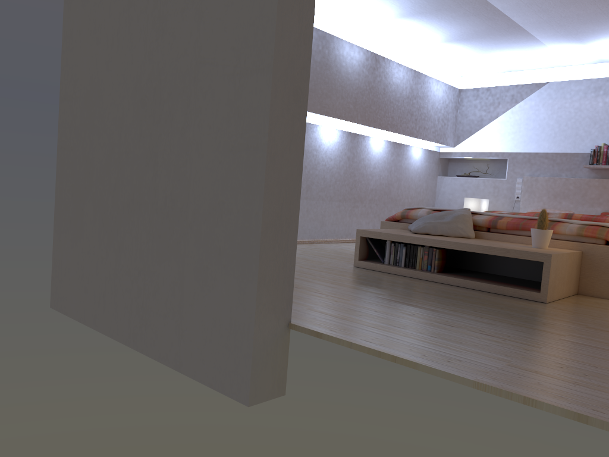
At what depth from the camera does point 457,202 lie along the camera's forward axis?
758 cm

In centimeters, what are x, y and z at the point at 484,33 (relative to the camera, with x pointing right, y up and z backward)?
(190, 206, -556)

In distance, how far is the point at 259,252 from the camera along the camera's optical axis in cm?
212

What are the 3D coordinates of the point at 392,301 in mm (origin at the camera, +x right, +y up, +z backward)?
(485, -406, -2918)

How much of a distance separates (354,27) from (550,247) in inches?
127

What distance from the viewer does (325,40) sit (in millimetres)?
5382

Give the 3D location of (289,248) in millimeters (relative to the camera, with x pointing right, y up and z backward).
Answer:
(-62, -85, -2244)

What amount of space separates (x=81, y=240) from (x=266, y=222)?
161cm

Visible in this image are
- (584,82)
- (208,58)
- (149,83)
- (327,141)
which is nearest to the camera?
(208,58)

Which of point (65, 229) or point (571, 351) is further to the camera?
point (65, 229)

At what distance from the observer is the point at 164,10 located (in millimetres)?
2588

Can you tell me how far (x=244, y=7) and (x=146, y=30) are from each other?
2.52 ft

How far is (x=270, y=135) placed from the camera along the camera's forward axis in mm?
2096

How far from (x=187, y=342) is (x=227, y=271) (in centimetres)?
45

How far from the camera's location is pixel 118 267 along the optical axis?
2.89 meters

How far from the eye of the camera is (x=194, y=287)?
2413 millimetres

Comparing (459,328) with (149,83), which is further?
(149,83)

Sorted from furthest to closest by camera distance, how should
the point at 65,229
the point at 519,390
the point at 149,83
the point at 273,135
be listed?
1. the point at 65,229
2. the point at 149,83
3. the point at 273,135
4. the point at 519,390

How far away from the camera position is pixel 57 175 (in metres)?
3.43

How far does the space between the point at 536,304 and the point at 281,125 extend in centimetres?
203

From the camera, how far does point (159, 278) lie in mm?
2614

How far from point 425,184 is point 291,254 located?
222 inches

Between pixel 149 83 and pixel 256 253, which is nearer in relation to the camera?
pixel 256 253
